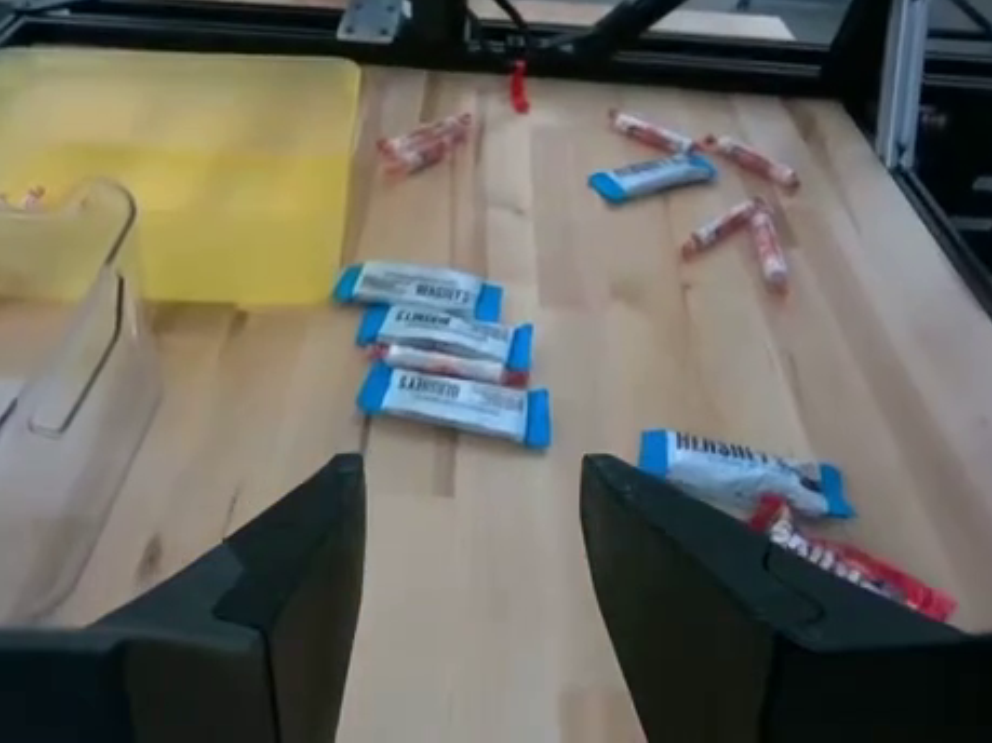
side offset from the jaws to the crinkly red packet at (854, 558) = right: 178 mm
the crinkly red packet at (854, 558) forward offset from the gripper tips along the gripper's axis = 153 mm
tool-frame up/down offset to the crinkly red packet at (854, 558) = down: 125 mm
